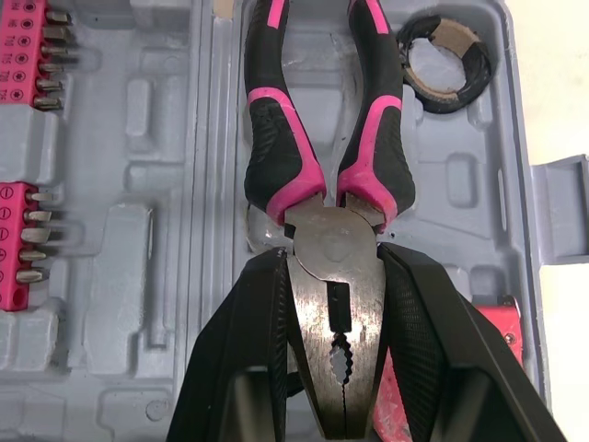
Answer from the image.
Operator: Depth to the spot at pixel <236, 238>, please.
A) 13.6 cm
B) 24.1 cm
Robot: A
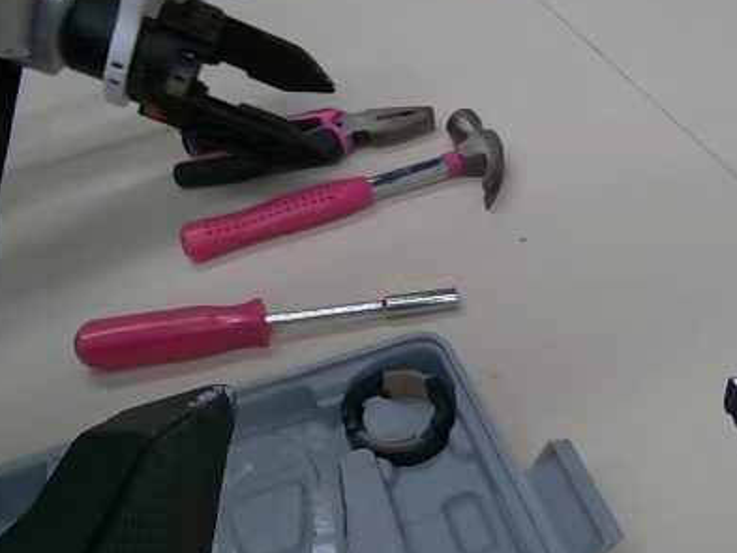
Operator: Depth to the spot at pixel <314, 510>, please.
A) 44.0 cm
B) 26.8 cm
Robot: B
